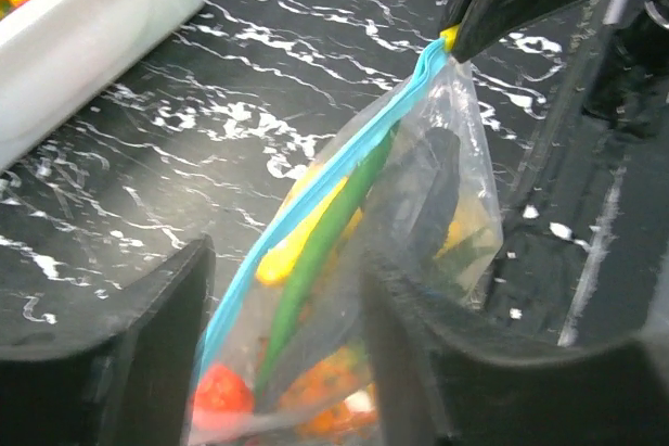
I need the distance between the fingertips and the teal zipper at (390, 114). 117 millimeters
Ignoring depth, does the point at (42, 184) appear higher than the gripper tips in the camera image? yes
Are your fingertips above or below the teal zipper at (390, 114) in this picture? below
